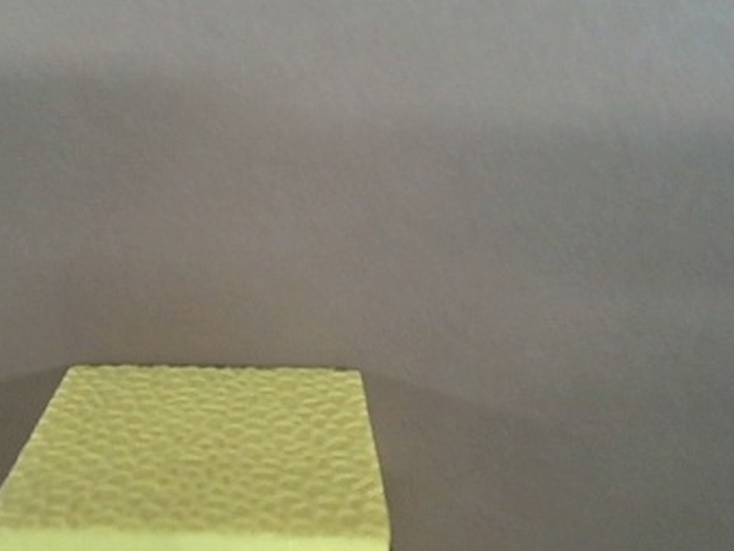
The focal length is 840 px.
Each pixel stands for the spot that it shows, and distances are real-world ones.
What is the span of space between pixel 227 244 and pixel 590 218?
0.225 ft

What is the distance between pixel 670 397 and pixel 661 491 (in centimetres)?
2.2

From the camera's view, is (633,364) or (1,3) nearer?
(1,3)

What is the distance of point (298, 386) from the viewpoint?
16.0 cm

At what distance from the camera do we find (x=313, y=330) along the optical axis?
0.165m

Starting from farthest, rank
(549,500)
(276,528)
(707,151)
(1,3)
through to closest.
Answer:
(549,500) → (707,151) → (1,3) → (276,528)

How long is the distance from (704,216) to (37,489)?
128 millimetres

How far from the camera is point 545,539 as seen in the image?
0.184 metres

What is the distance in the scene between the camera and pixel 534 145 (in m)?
0.158

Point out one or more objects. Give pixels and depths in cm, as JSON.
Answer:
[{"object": "yellow block", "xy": [196, 491], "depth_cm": 12.5}]

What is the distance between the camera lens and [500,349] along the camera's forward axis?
0.170 metres

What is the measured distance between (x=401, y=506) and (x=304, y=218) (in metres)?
0.066

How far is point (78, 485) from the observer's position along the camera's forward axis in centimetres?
12.4

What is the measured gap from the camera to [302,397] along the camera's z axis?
15.7 cm

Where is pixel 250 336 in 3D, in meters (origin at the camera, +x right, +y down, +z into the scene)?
(-0.023, 0.012, 0.165)

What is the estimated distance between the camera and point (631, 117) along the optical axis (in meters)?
0.158

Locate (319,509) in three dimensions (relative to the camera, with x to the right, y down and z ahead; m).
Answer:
(-0.007, 0.035, 0.124)

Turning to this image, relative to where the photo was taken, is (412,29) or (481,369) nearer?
(412,29)
